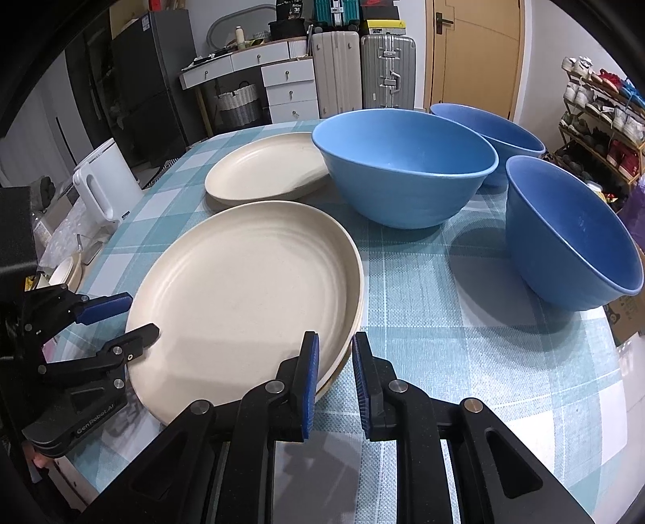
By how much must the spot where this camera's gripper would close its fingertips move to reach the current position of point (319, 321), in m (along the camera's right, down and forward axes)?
(-0.012, -0.007, 0.035)

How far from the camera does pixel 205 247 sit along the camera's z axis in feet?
0.681

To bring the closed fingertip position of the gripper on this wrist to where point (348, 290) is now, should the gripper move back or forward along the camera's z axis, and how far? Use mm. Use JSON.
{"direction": "forward", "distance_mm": 39}

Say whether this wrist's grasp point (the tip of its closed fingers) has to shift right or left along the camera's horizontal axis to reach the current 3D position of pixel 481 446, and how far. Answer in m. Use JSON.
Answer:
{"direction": "right", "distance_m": 0.038}

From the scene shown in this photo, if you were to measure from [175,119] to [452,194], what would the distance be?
2358 millimetres

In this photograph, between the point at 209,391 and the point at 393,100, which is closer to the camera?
the point at 209,391

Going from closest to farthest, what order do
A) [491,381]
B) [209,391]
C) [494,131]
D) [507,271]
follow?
[209,391]
[491,381]
[507,271]
[494,131]

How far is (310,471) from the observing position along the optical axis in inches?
5.27

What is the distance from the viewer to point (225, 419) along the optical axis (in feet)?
0.209

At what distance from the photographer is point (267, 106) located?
1.691 metres

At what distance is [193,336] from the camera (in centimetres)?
16.3

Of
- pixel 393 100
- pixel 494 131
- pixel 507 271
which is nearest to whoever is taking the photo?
pixel 507 271

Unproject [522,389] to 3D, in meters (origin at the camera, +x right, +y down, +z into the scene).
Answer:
(0.158, 0.094, 0.148)

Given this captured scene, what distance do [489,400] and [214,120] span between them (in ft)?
8.292

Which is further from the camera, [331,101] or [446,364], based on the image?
[331,101]

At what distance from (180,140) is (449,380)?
98.19 inches

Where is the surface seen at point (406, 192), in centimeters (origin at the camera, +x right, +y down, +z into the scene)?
(5.5, -6.6, 17.7)

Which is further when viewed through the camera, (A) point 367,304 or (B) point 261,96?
(B) point 261,96

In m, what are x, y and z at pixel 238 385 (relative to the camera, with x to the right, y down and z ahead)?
(-0.062, 0.069, 0.140)

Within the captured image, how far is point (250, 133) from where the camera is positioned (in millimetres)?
524

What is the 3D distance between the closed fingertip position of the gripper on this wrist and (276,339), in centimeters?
5.1

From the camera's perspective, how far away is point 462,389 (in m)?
0.158

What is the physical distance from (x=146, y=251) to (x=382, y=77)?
6.109 ft

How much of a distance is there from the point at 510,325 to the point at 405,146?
251 mm

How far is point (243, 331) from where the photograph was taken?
16.5cm

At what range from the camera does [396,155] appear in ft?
0.966
